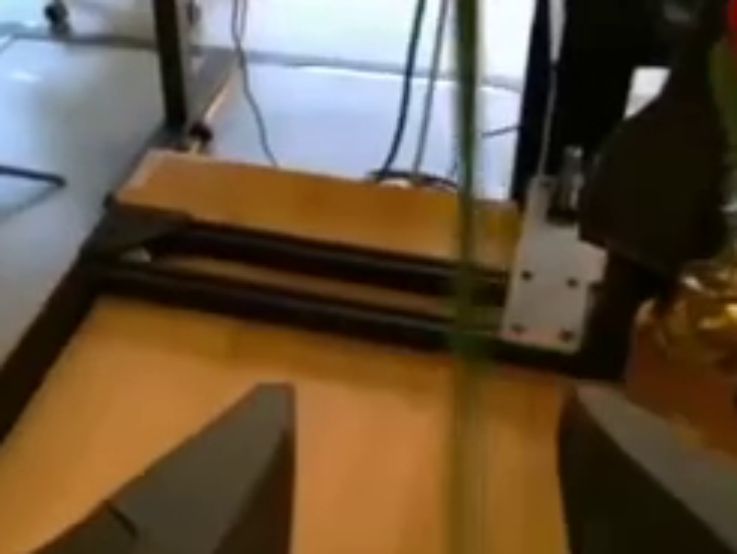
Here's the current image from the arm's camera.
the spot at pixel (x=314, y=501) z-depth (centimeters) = 55.3
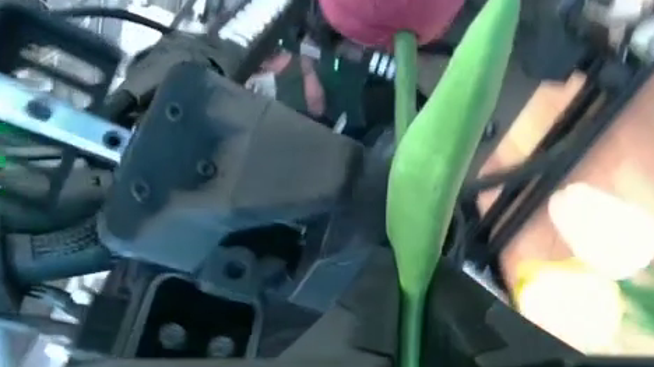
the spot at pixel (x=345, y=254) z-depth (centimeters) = 13.6
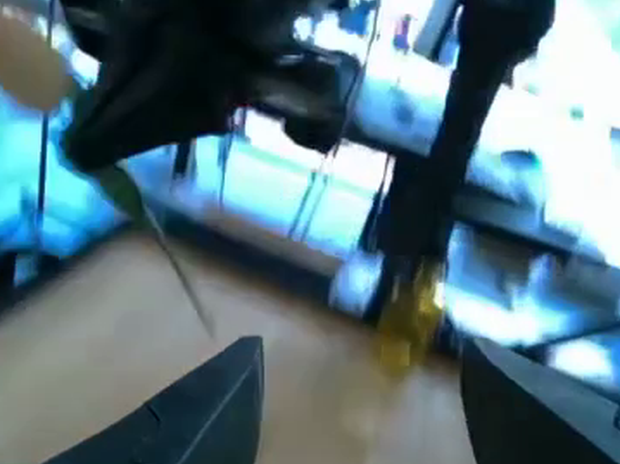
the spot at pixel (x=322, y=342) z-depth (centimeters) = 67.4
